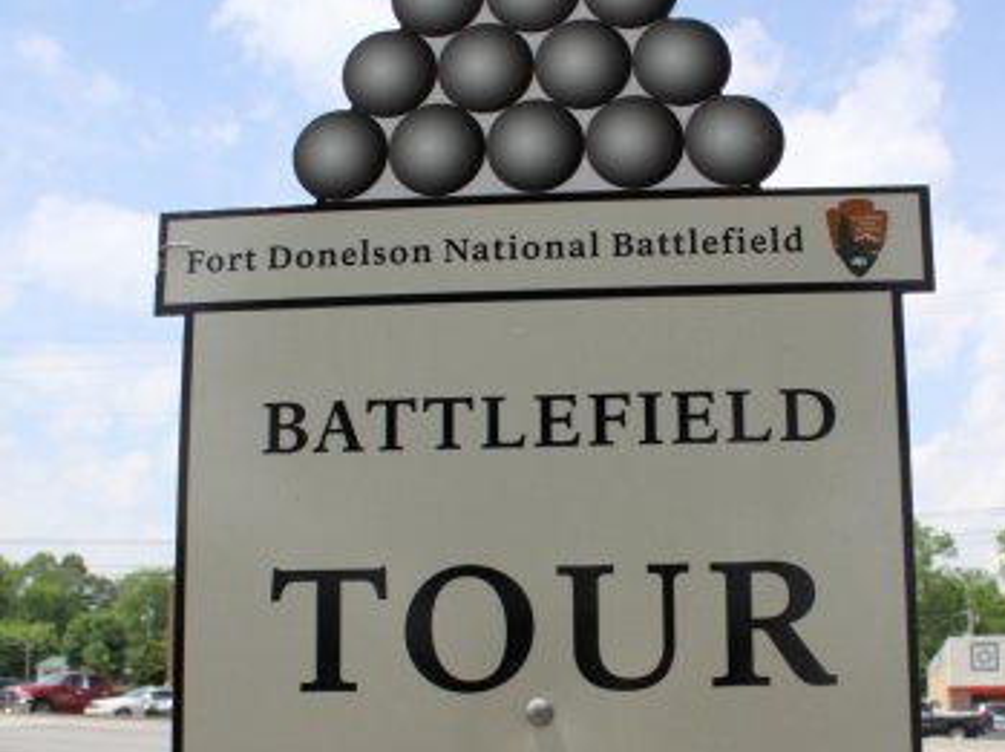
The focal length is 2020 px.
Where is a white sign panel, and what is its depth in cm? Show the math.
Pixel: (545, 246)
Opposite edges: (159, 257), (925, 234)
Size in pixels = √((925 − 159)² + (257 − 234)²) = 766 px
True size ≈ 55.8 cm
Depth = focal length × true size / size in pixels = 2020 × 55.8 / 766 = 147.1 cm
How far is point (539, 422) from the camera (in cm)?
145.6
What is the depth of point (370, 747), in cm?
141.9
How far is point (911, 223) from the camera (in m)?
1.442
